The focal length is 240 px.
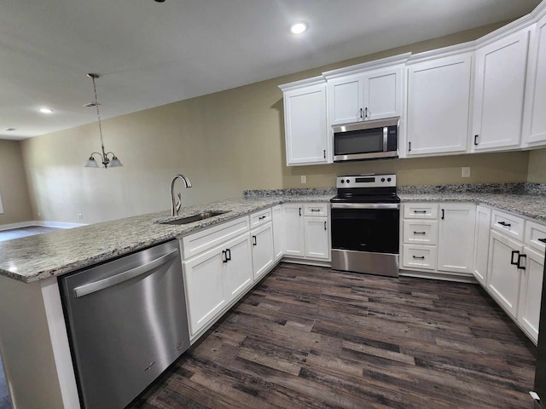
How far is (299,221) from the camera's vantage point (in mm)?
3139

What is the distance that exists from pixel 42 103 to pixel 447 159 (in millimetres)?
6334

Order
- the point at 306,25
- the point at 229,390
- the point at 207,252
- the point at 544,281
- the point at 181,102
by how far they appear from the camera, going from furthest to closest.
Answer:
the point at 181,102 → the point at 306,25 → the point at 207,252 → the point at 229,390 → the point at 544,281

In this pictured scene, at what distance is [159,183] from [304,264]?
137 inches

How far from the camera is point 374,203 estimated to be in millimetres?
2658

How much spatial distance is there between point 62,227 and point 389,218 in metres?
8.27

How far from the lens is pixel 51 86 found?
3480 millimetres

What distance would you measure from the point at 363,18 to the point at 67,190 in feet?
25.4

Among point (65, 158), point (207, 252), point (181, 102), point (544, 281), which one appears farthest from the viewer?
point (65, 158)

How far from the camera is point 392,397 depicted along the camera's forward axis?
1.32 metres

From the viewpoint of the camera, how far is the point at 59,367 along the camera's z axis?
1017 millimetres

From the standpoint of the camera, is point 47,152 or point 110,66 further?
point 47,152

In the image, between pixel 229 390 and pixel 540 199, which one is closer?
pixel 229 390

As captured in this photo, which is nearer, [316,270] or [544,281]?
[544,281]

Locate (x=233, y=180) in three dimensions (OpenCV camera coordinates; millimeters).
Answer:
(-676, -414, 4078)

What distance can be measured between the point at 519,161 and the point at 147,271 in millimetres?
3653

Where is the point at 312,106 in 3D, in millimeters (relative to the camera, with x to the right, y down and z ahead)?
(509, -1252, 3068)

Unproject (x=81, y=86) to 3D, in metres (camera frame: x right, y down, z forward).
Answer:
(-2.82, -1.74, 3.52)

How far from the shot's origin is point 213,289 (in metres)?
1.94

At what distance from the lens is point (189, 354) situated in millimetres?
1746

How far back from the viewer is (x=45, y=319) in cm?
99

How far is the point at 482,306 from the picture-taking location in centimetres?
210

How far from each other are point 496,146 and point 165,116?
4934 mm
